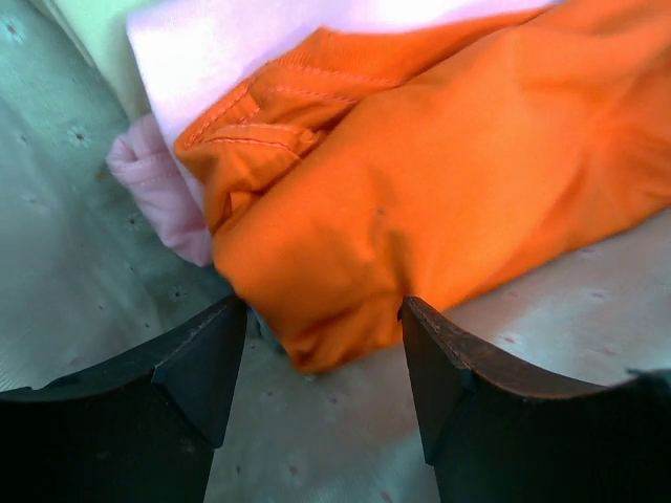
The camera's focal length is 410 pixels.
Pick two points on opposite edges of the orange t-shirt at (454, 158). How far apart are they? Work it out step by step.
Actual size ≈ 11.0 cm
Edge pixels: (394, 35), (513, 277)
Size in pixels = √((513 − 394)² + (277 − 35)²) = 270 px
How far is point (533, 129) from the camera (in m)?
0.152
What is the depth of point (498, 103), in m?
0.140
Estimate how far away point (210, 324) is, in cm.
11.3
